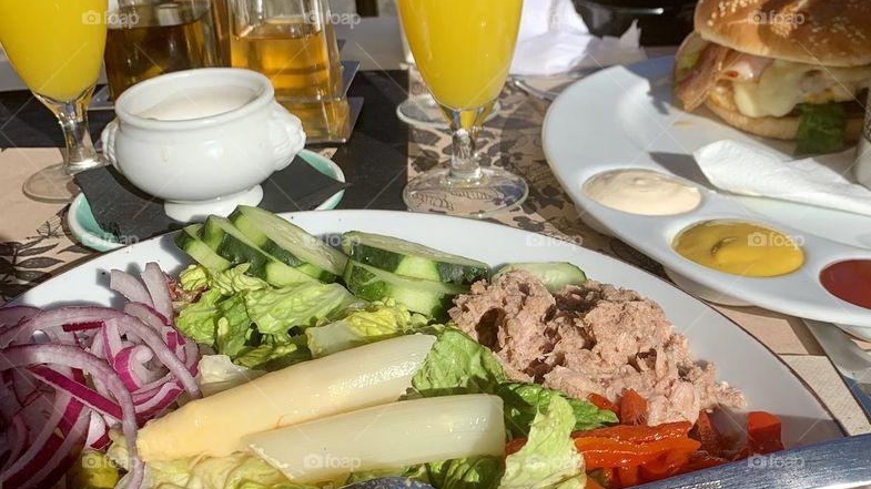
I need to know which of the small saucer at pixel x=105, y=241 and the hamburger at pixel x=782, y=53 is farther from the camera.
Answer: the hamburger
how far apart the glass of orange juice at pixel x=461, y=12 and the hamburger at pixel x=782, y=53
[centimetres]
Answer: 15.1 cm
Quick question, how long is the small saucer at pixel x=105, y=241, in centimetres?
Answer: 10.9 cm
